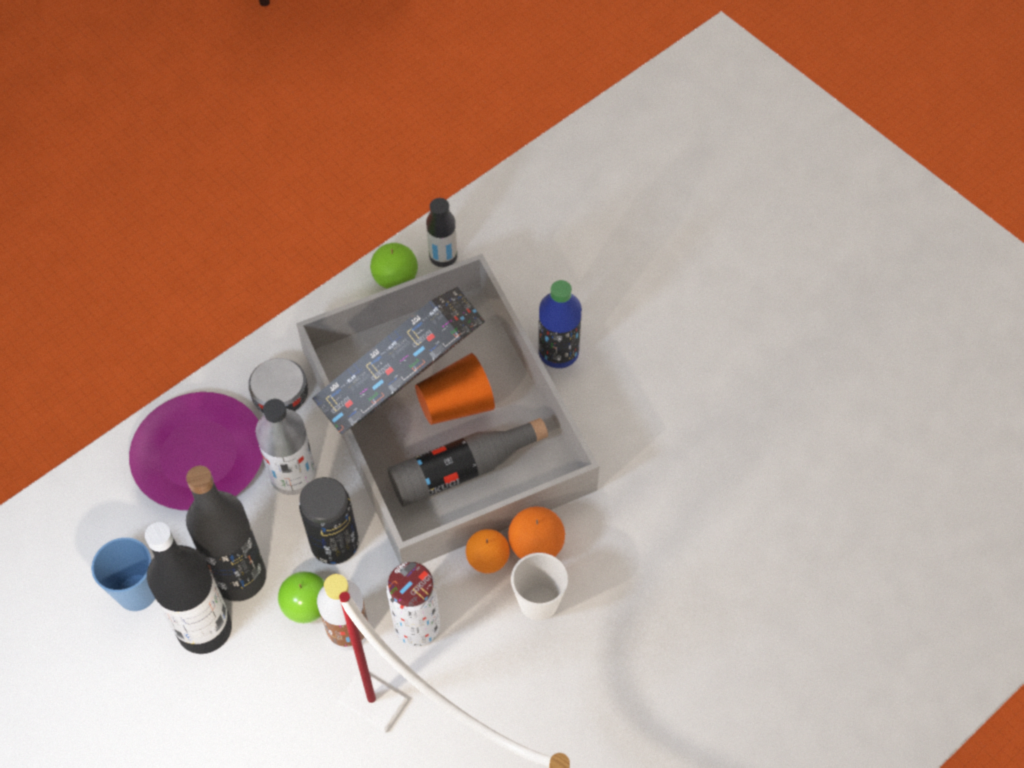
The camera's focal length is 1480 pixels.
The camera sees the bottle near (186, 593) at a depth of 1.8 m.
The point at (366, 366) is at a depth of 2.0 m.
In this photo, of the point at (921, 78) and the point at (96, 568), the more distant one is the point at (921, 78).
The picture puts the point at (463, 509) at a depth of 2.1 m.
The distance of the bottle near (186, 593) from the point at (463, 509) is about 0.4 m.
